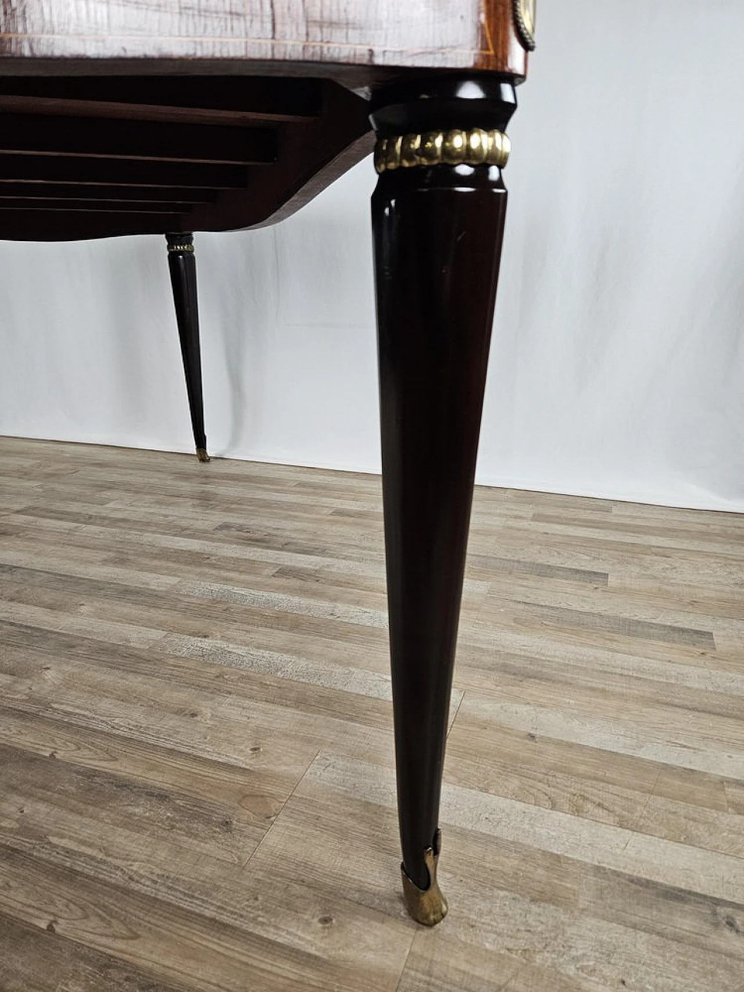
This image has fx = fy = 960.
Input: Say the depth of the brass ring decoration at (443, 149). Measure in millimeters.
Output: 618 mm
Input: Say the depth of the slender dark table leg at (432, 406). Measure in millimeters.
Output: 665 mm
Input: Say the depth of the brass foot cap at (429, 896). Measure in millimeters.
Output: 852 mm
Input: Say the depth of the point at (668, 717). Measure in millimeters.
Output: 1192 mm
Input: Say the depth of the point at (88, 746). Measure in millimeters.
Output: 1123 mm
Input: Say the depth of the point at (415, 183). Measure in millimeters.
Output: 626 mm
